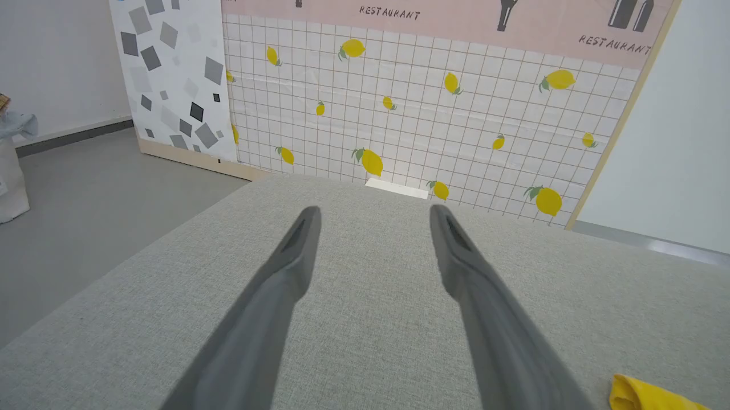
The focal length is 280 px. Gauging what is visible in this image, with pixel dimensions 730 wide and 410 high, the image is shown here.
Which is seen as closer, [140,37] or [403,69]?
[403,69]

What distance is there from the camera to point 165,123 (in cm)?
121.6

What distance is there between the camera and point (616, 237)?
3.409ft

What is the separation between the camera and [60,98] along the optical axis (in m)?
1.323

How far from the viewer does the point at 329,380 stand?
0.651 ft

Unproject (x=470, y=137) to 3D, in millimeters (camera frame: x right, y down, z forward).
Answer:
(337, -184, 877)

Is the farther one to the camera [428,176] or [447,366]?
[428,176]

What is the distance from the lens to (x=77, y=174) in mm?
1175

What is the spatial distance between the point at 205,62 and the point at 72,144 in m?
1.095

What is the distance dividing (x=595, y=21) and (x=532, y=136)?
31.7 cm

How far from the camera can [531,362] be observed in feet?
0.178

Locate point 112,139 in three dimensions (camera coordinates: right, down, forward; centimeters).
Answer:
(-144.7, -32.5, 155.1)

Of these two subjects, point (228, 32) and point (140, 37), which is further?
point (140, 37)

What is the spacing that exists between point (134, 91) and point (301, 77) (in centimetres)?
83.5

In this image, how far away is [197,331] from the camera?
8.80 inches

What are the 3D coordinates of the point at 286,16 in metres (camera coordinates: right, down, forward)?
(-0.243, -0.567, 0.868)

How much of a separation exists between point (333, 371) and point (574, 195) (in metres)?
0.961

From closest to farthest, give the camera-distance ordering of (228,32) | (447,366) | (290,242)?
(290,242) < (447,366) < (228,32)

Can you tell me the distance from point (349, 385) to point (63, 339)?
231mm

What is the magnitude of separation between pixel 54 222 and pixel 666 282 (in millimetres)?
1543

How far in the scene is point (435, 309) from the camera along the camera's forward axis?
0.847 feet

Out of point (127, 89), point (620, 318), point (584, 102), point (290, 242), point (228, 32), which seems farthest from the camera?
point (127, 89)

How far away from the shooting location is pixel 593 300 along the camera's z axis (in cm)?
28.4
